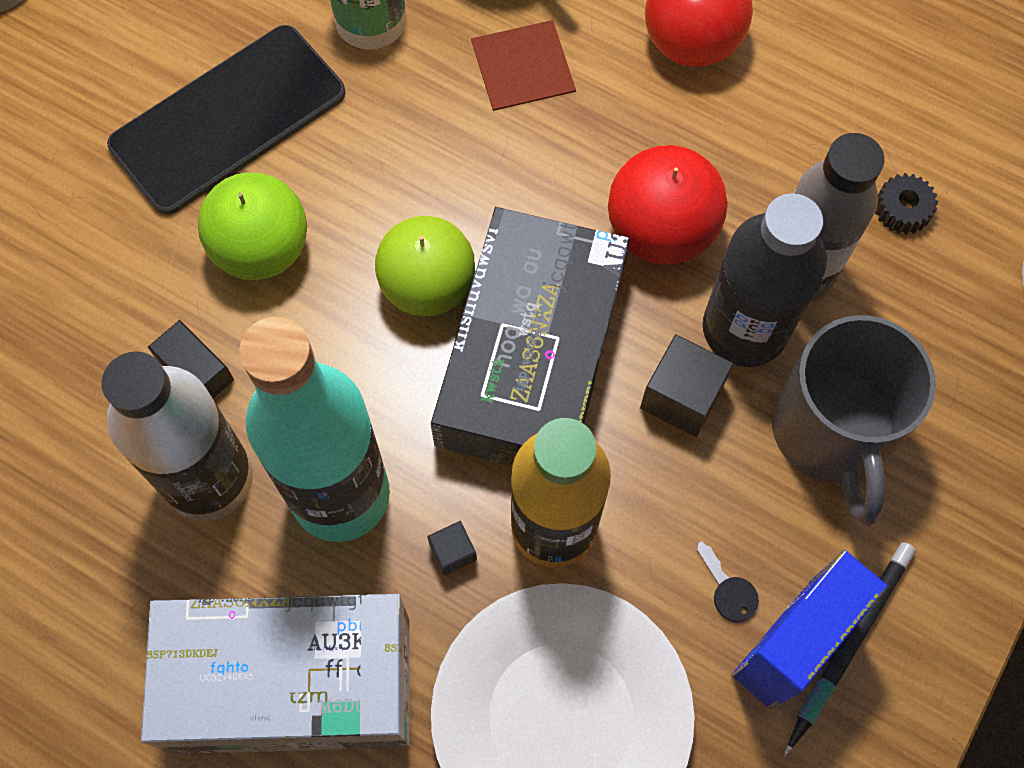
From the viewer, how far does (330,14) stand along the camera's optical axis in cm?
88.9

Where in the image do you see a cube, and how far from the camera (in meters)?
[452,548], 0.737 meters

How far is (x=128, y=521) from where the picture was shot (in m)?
0.76

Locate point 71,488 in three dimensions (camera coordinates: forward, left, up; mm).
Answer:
(771, 264, -63)

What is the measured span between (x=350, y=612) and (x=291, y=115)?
35.4 centimetres

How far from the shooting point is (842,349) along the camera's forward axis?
764 millimetres

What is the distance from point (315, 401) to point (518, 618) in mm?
211

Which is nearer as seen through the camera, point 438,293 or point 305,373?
point 305,373

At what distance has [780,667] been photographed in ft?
2.14

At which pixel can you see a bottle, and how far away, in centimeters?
(312, 434), 60.8 centimeters

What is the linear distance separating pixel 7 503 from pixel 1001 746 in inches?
39.09

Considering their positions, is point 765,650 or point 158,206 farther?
point 158,206

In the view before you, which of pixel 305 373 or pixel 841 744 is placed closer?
pixel 305 373

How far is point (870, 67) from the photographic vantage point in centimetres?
87.6

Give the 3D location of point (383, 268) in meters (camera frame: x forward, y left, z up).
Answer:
(0.772, 0.077, 0.069)

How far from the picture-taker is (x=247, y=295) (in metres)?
0.81

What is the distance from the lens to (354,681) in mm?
656

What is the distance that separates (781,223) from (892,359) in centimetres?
13.2

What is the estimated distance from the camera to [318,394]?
23.19 inches
